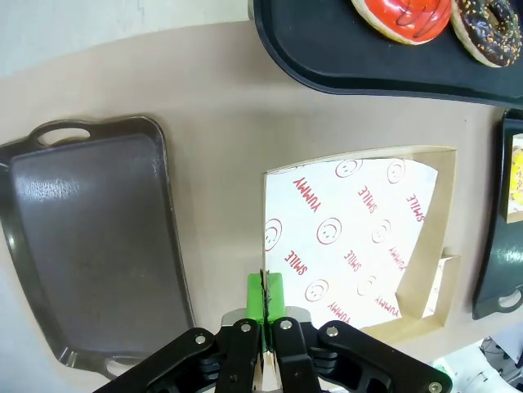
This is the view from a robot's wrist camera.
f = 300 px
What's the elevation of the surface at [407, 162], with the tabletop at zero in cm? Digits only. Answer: 18.8
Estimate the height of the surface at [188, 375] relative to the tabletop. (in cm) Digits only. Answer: 27.6
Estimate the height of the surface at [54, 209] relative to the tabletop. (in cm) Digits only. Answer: 0.0
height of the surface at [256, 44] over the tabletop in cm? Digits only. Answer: 0.0
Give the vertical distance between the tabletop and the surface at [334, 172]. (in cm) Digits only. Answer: 19.5
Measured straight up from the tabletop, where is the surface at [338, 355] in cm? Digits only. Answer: 27.6
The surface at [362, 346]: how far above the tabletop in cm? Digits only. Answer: 27.7
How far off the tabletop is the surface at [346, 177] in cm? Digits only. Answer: 19.4
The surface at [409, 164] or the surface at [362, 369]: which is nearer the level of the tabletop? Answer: surface at [409, 164]
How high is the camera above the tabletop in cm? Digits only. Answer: 34.7
